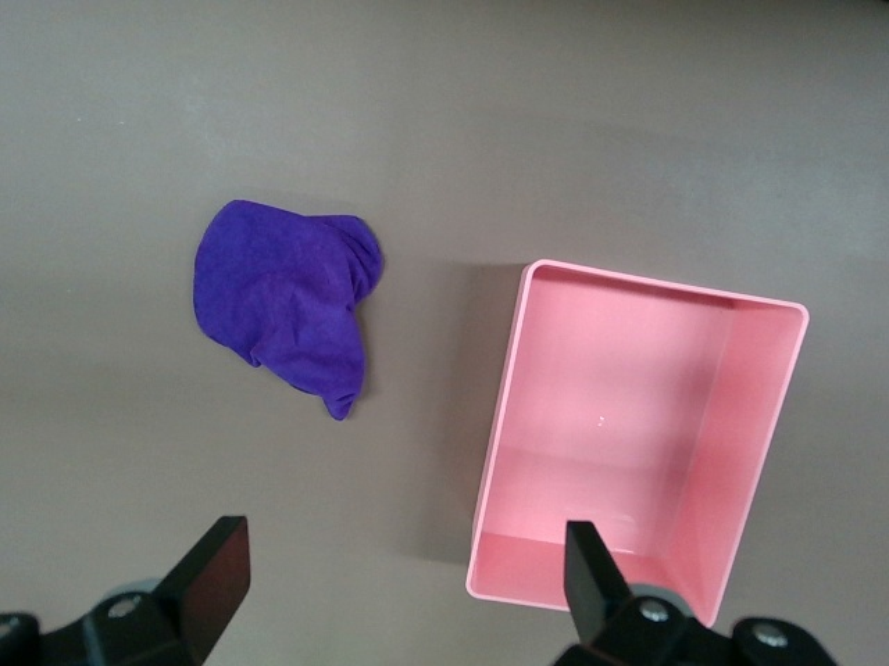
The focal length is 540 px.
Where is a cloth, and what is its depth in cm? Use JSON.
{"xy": [282, 278], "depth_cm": 52.9}
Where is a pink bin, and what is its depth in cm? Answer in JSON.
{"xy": [643, 389], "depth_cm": 56.0}
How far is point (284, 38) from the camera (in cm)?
50.0
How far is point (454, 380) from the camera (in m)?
0.56
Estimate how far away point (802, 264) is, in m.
0.53
